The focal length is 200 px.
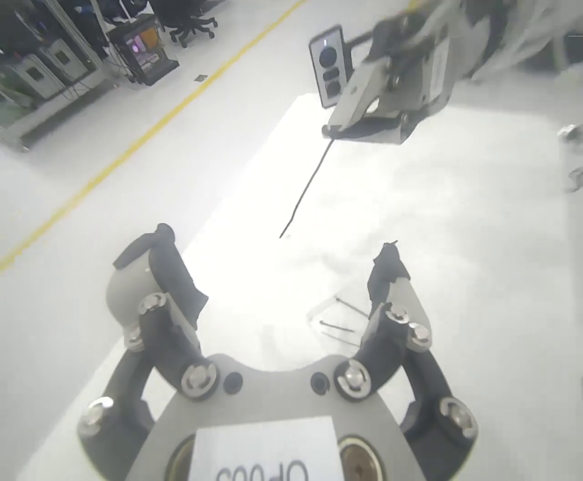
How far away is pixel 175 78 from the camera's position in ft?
7.57

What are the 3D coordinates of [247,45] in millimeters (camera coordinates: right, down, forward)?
(-388, -2278, 2397)

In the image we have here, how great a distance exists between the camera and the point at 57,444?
0.968ft

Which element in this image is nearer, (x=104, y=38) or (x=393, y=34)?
(x=393, y=34)

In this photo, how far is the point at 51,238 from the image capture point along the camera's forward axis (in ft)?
4.67

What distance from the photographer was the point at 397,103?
0.17m

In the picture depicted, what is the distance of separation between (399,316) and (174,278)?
0.10 metres

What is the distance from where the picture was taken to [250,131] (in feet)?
5.30

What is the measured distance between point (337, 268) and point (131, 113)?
2699mm

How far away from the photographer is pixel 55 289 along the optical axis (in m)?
1.22

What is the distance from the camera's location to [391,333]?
0.07 m

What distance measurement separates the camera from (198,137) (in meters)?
1.70

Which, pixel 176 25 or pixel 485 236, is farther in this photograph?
pixel 176 25

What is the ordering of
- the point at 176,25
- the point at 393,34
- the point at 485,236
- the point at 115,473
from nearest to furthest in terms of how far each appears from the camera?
the point at 115,473 → the point at 393,34 → the point at 485,236 → the point at 176,25

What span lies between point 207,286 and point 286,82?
84.33 inches

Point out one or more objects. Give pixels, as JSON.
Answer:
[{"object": "thin black zip tie", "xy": [306, 187]}]

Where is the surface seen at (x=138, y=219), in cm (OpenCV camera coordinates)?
(-96.9, -13.4, 138.4)

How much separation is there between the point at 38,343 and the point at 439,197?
1845 millimetres
